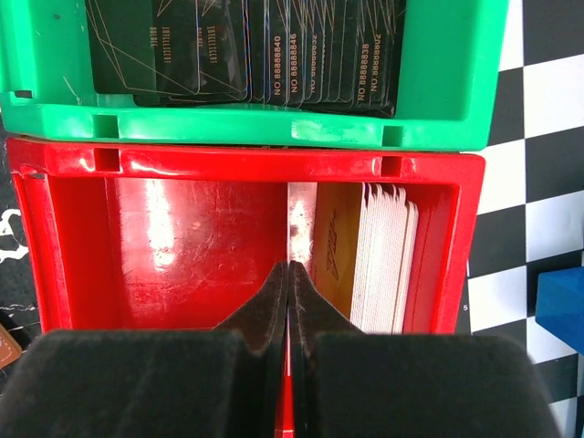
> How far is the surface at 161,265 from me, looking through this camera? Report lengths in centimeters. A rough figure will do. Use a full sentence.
The image puts the surface at 161,265 at a depth of 20 centimeters.
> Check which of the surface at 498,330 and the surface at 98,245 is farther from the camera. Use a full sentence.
Of the surface at 498,330 and the surface at 98,245, the one farther from the camera is the surface at 498,330.
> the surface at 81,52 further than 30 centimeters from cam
no
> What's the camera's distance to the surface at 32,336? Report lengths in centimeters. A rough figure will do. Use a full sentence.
Seen from the camera, the surface at 32,336 lies at a depth of 20 centimeters.
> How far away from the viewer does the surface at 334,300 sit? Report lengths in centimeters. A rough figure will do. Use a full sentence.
The camera is separated from the surface at 334,300 by 18 centimeters.
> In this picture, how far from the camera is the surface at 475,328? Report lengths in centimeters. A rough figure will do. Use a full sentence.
Measured from the camera, the surface at 475,328 is 21 centimeters away.
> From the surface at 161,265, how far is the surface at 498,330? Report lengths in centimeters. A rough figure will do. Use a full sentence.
In the real scene, the surface at 161,265 and the surface at 498,330 are separated by 20 centimeters, point to point.
